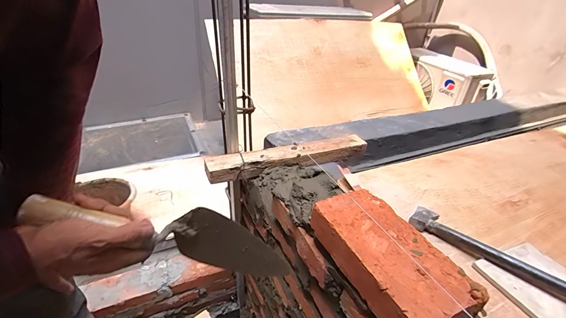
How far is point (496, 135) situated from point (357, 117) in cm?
58.6

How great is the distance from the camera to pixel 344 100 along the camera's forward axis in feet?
4.829

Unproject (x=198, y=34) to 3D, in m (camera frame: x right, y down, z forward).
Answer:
(-0.480, -0.711, 1.667)

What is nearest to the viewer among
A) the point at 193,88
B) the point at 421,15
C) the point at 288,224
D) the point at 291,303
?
the point at 288,224

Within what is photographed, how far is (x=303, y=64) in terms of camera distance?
1.387 metres

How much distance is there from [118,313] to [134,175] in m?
0.641

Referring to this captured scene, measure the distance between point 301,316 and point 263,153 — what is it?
1.146 ft

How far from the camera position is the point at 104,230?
0.291 meters

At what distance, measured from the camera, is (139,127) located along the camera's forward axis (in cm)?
171.2

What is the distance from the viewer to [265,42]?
135.6 centimetres

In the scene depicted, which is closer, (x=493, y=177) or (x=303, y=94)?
(x=493, y=177)

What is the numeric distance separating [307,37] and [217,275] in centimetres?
112.7

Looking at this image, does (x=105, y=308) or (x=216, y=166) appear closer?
(x=216, y=166)

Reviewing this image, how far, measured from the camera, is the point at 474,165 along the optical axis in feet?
2.579

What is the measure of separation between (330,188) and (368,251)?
0.549ft

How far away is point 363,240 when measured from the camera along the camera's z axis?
1.157 ft

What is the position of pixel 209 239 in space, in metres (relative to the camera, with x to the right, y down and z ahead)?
(-0.097, 0.106, 0.383)

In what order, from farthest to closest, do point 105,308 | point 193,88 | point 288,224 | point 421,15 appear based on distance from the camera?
point 421,15 > point 193,88 > point 105,308 > point 288,224

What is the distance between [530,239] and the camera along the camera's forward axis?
557 millimetres

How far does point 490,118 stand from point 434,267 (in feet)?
3.602

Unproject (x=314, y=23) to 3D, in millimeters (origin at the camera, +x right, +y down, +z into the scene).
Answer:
(153, -659, 1419)

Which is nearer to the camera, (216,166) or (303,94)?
(216,166)

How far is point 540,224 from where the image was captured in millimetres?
595
